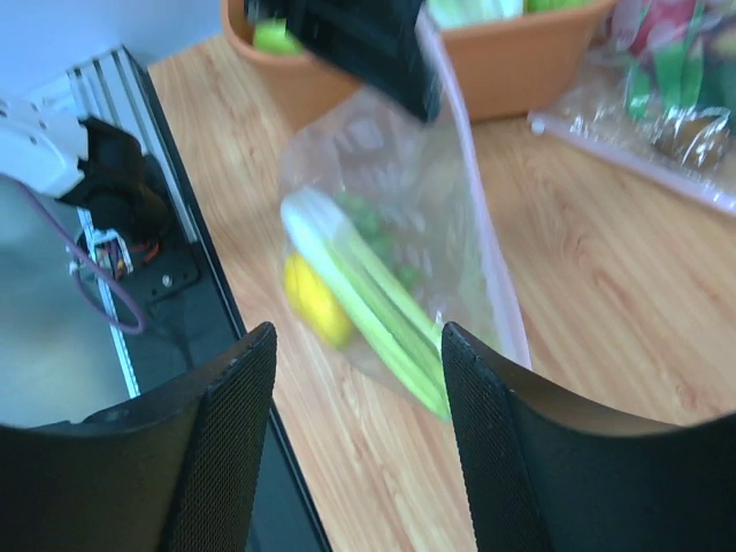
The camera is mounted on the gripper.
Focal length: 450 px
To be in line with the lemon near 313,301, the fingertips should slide 4.7 cm to the left.
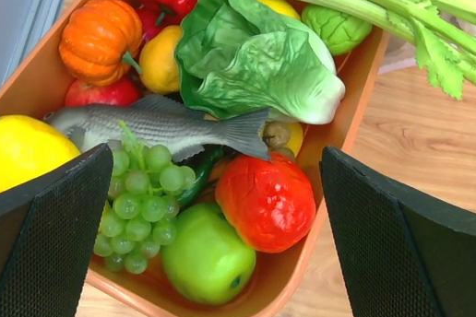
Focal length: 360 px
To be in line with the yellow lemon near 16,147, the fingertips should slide 13.7 cm to the left.
